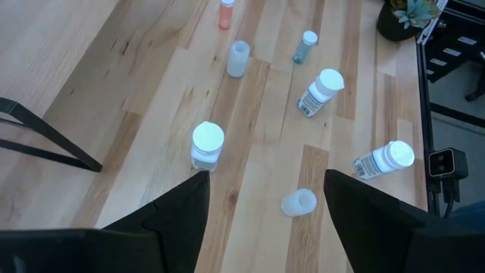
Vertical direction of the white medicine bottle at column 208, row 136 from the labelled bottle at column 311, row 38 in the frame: down
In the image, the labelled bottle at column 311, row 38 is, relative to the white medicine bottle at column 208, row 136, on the right.
